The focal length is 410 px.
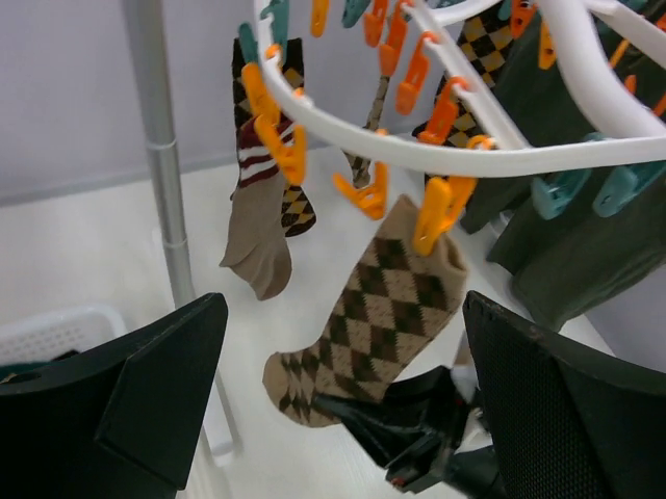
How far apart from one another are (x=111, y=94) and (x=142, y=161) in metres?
0.147

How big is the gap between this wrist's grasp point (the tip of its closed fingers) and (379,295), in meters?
0.134

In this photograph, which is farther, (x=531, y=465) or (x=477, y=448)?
(x=477, y=448)

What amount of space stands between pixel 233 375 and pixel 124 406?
0.524 m

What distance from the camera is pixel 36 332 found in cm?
46.5

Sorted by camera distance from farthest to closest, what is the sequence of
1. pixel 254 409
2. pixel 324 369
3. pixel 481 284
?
pixel 481 284, pixel 254 409, pixel 324 369

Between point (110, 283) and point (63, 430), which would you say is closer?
point (63, 430)

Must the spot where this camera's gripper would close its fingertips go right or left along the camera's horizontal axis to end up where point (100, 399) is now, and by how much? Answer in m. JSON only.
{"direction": "left", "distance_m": 0.045}

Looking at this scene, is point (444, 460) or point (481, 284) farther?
point (481, 284)

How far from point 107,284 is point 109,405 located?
61.3 cm

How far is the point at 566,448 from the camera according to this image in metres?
0.079

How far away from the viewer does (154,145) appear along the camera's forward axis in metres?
0.282

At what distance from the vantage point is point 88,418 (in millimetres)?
72

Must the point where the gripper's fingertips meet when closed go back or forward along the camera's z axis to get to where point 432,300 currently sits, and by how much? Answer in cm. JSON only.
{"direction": "forward", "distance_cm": 10.2}

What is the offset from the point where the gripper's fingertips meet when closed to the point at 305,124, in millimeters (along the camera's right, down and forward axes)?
(-20, -93, 89)

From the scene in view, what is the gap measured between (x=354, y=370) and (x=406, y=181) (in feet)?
1.981

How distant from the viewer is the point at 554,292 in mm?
641

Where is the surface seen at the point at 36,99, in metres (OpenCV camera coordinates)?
(-0.420, -0.210, 0.559)

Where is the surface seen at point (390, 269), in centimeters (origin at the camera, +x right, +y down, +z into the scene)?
(3.4, 1.3, 26.8)

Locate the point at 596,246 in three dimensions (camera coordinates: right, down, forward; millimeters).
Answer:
(365, -5, 569)

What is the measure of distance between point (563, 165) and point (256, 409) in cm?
48.8

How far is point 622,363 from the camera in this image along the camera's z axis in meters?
0.084

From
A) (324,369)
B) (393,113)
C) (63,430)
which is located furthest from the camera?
(393,113)

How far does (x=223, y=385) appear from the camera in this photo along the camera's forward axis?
1.853 ft

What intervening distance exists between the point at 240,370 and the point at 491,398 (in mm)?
512

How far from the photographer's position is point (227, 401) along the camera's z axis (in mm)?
554

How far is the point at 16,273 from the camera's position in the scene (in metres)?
0.590
